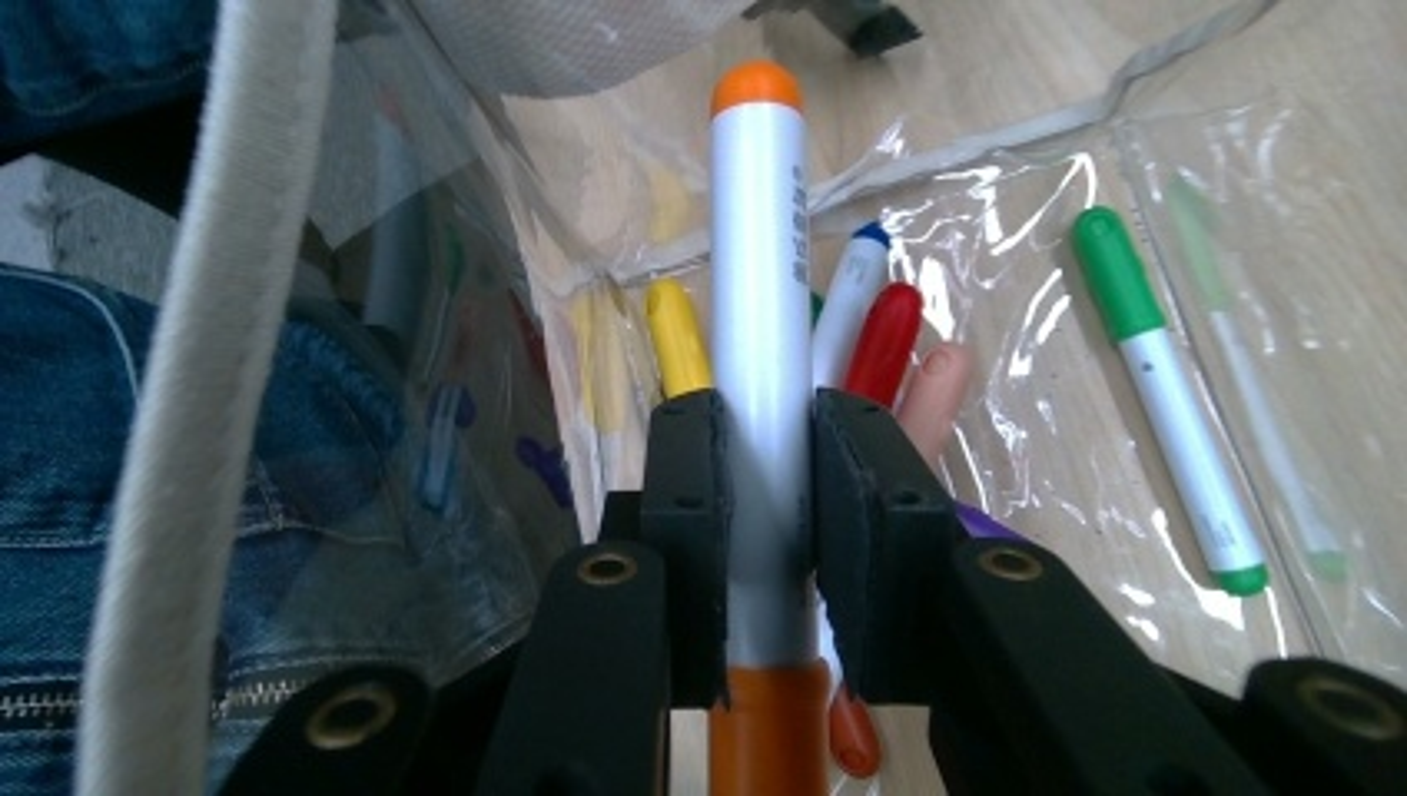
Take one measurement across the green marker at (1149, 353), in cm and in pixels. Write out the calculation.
True span ≈ 13.3 cm
Endpoints: (1088, 209), (1251, 591)
Span in pixels = √((1251 − 1088)² + (591 − 209)²) = 415 px
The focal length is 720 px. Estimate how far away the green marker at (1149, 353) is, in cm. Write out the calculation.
Depth = focal length × true span ÷ span in pixels = 720 × 13.3 ÷ 415 = 23.1 cm
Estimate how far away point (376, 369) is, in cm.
33.3
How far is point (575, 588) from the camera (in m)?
0.068
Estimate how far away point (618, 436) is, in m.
0.269
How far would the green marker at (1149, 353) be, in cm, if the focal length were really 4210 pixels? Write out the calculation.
Depth = focal length × true span ÷ span in pixels = 4210 × 13.3 ÷ 415 = 134.9 cm
